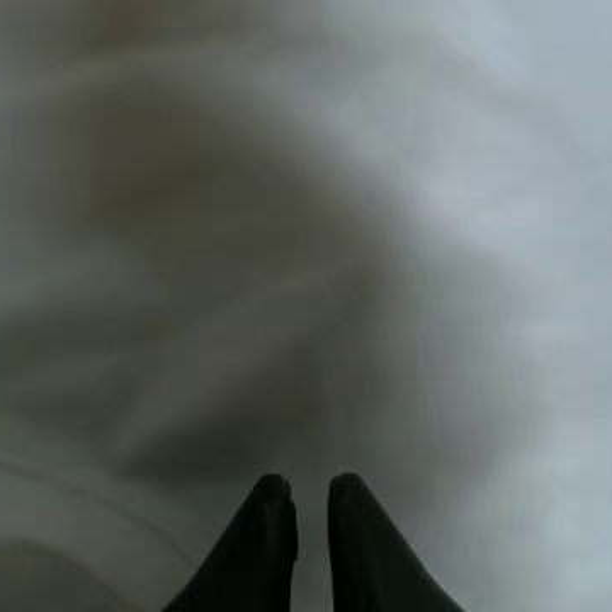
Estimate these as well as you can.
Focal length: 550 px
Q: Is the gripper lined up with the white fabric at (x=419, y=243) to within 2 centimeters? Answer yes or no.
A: no
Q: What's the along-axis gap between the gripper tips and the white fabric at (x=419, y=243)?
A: 1.6 inches along the approach axis.
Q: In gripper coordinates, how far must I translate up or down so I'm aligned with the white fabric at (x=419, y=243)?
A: Move the gripper 1.3 inches up.
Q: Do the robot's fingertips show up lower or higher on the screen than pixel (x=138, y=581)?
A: In the frame, the robot's fingertips appear higher than pixel (x=138, y=581).
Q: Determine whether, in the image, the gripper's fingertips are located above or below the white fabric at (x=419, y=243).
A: In the image, the gripper's fingertips are below the white fabric at (x=419, y=243).
